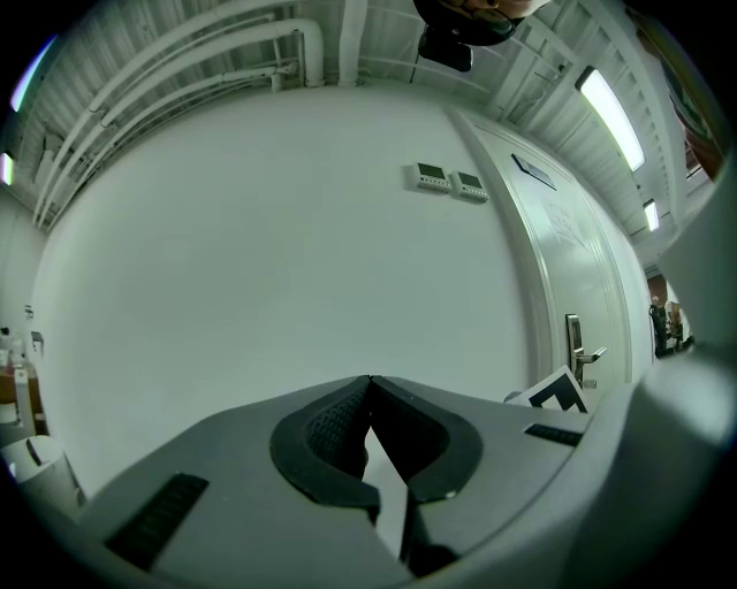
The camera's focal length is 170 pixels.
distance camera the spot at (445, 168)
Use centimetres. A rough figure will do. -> Approx. 40 centimeters
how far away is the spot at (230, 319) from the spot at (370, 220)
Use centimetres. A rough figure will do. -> Approx. 30 centimeters
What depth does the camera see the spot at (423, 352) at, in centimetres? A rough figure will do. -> Approx. 26 centimeters
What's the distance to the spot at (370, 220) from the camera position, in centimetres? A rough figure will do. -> Approx. 31 centimeters
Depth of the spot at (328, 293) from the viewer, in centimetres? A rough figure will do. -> Approx. 27 centimeters
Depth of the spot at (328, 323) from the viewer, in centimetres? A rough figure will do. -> Approx. 26 centimeters
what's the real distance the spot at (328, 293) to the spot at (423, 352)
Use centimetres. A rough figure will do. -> Approx. 18 centimeters
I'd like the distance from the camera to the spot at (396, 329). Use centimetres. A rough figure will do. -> Approx. 27 centimeters
